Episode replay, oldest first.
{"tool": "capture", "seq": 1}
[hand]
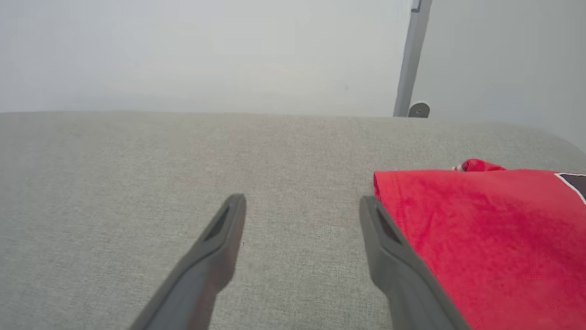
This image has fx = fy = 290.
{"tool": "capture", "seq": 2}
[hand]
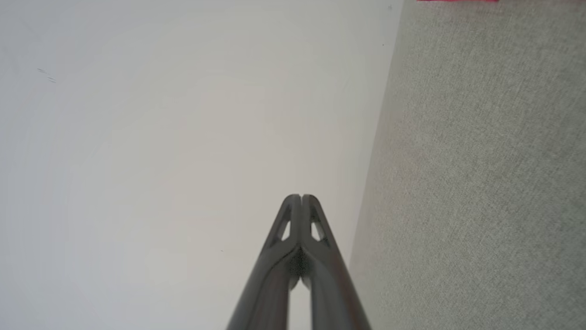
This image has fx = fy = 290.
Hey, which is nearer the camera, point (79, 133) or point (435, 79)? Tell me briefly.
Pretty sure it's point (435, 79).
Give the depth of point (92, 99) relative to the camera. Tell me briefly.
Close to 56.2 cm.
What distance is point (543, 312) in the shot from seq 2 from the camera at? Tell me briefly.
Approximately 14.1 cm.
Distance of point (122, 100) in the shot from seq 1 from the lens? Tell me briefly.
69.5 cm, roughly.
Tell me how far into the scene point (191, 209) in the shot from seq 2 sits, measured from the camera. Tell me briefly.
Estimated at 71.5 cm.
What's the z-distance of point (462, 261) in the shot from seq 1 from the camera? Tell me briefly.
That's 21.3 cm.
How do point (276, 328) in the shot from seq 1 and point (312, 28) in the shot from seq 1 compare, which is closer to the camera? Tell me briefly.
Point (276, 328) in the shot from seq 1.
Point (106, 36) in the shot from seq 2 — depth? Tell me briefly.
Close to 50.9 cm.
